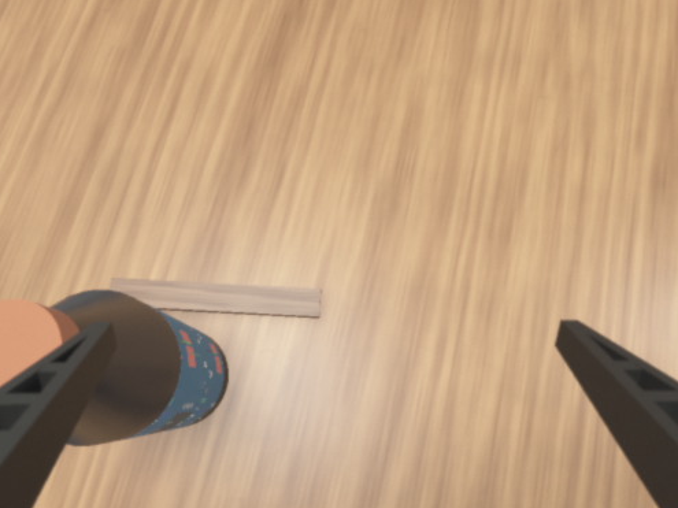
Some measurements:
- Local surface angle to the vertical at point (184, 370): 0 degrees
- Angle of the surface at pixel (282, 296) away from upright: 90 degrees
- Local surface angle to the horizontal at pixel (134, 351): 65 degrees
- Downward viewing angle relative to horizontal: 74 degrees
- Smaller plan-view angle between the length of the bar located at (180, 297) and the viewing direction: 89 degrees
